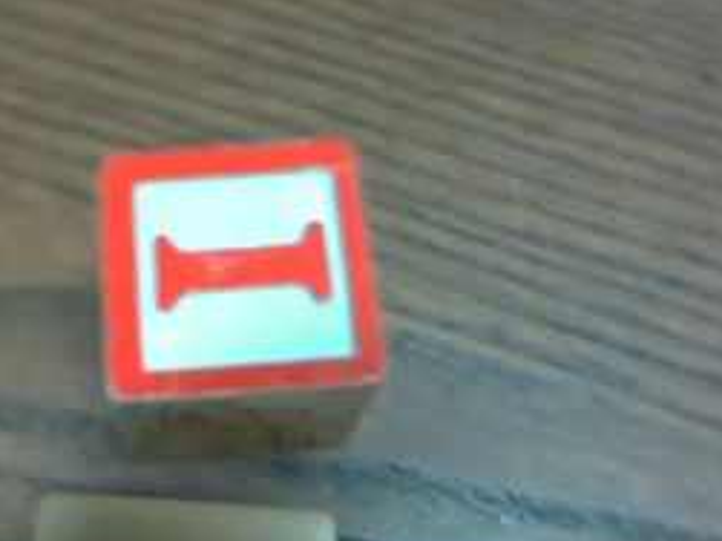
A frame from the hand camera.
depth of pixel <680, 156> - 15.2cm
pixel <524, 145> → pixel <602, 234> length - 1.8cm
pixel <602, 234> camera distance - 14.5cm
